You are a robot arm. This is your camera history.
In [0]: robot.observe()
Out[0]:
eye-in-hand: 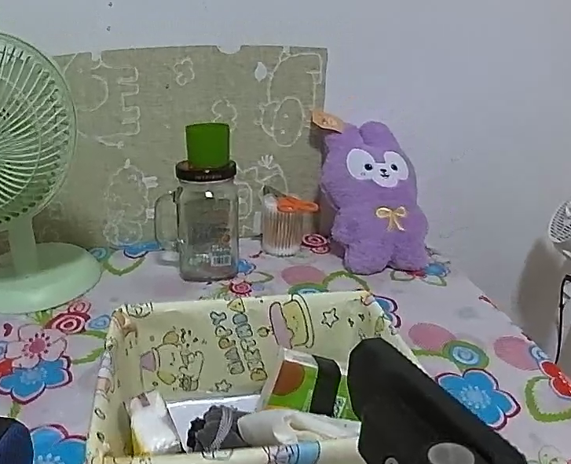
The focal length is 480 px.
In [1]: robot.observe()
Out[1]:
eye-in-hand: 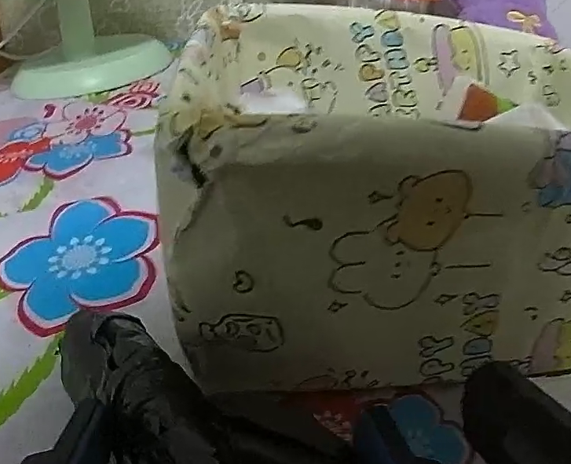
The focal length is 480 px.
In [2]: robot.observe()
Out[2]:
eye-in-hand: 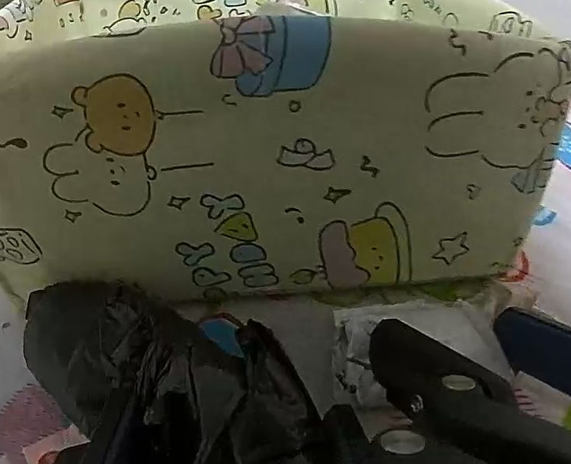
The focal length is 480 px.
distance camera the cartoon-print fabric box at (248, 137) I'd estimate 4.7 inches.
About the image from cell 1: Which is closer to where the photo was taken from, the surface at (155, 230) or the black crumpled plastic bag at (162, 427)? That would be the black crumpled plastic bag at (162, 427).
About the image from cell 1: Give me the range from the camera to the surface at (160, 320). 7.3 inches, roughly.
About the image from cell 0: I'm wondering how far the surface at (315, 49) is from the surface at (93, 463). I get 24.1 inches.
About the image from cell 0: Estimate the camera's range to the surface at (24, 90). Estimated at 15.4 inches.
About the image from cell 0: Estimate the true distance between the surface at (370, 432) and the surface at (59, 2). My estimate is 26.2 inches.
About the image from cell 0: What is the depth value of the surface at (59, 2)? The surface at (59, 2) sits about 21.7 inches away.
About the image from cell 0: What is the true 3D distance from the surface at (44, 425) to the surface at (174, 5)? I'd say 21.2 inches.
